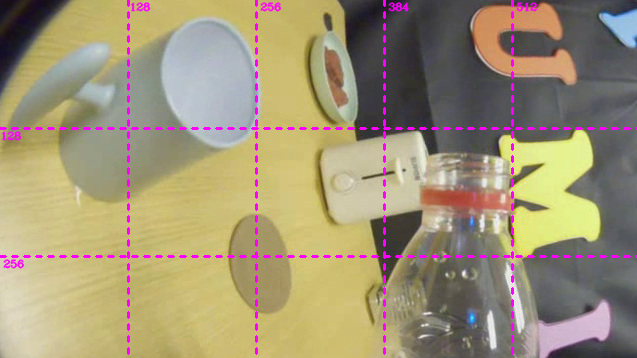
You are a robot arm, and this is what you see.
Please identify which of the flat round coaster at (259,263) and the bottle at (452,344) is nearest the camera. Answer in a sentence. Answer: The bottle is nearer the lens.
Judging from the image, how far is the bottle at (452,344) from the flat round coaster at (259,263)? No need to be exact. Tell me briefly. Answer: ~25 cm
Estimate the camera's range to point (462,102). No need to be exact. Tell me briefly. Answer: About 76 cm from the camera.
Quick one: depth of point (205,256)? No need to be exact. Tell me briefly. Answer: 25 cm.
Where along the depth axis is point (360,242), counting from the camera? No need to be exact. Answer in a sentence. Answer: Its depth is about 57 cm.
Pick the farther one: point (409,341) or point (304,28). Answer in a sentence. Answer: I think point (304,28).
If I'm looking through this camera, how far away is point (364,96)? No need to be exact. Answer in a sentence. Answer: Its depth is about 81 cm.
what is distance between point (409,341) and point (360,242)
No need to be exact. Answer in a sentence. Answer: I'd say 49 cm.
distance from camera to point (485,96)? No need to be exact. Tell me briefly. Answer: Roughly 75 cm from the viewpoint.
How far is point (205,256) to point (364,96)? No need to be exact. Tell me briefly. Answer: Around 67 cm.
